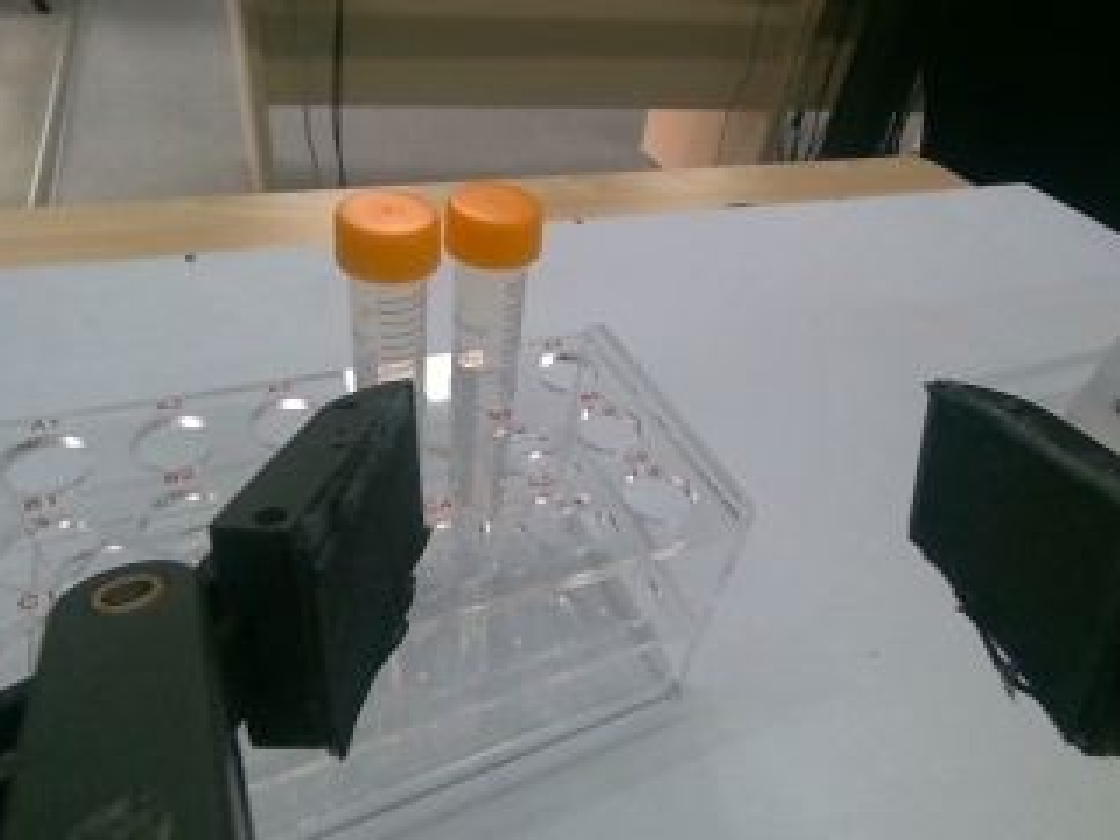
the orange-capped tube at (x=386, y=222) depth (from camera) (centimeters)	15
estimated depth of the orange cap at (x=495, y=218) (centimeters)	16
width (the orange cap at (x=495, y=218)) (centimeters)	2
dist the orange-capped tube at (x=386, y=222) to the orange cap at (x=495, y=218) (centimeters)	2
